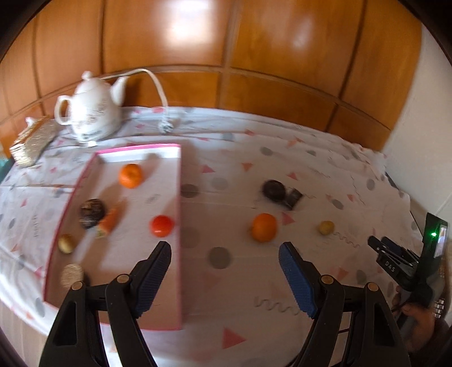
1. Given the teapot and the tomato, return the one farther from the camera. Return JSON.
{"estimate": "teapot"}
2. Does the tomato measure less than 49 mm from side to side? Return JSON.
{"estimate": true}
